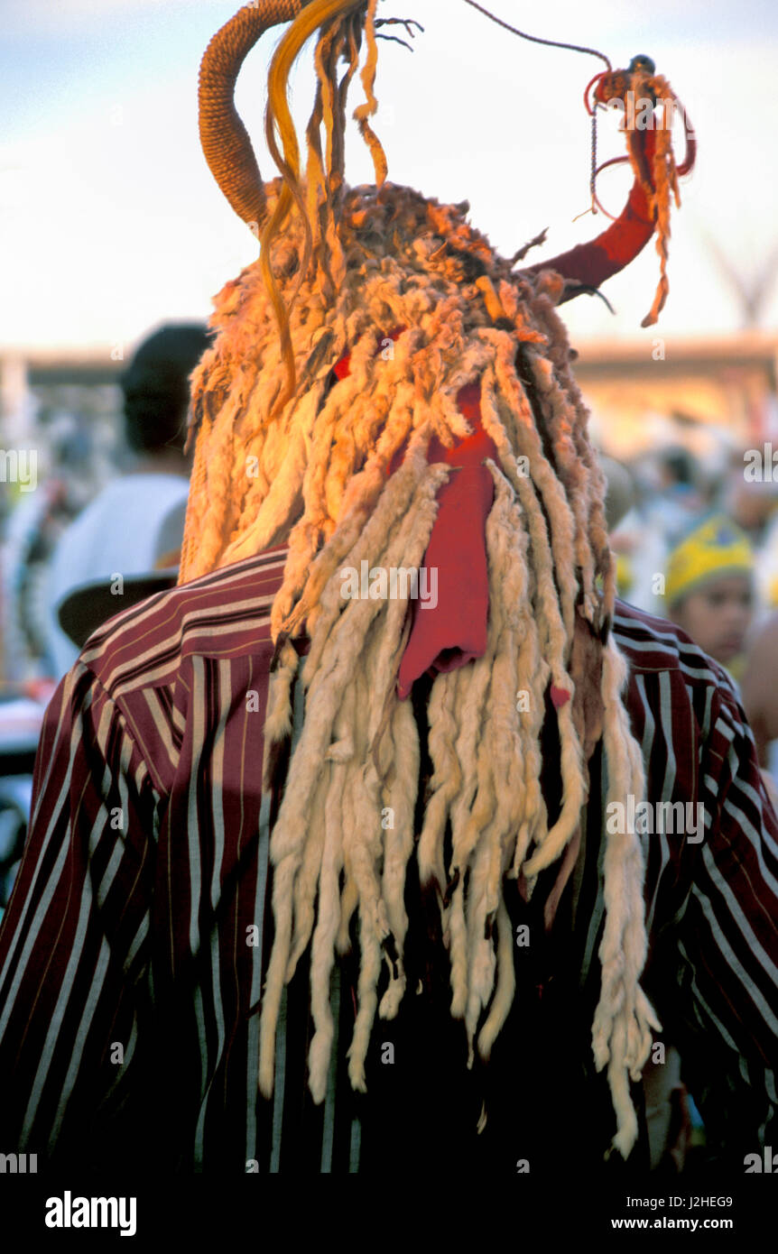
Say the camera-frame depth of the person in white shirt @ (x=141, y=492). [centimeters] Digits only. 312.6
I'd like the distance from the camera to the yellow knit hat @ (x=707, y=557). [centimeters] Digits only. 360.8
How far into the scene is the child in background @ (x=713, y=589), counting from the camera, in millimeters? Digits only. 3554
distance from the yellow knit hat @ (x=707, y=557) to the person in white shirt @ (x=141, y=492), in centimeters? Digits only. 119.3
